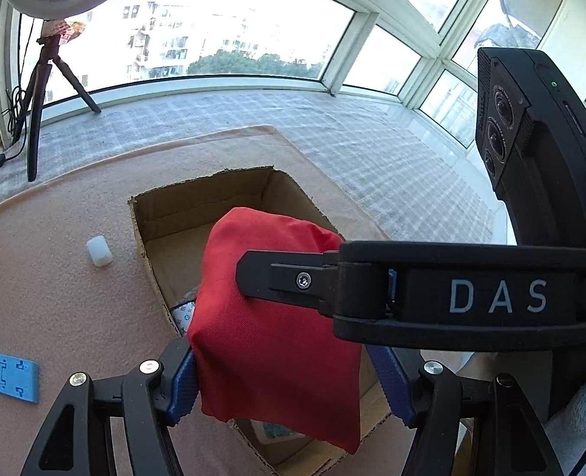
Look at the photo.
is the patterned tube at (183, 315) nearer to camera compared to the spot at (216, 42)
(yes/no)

Yes.

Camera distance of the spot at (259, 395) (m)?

Around 0.092 meters.

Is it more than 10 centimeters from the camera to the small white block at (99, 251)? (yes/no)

Yes.

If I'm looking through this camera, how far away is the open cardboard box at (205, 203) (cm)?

Around 25.9 centimeters.

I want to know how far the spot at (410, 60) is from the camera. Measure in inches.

Around 39.0 inches.

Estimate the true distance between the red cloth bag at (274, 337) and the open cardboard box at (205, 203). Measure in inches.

Around 7.7 inches.

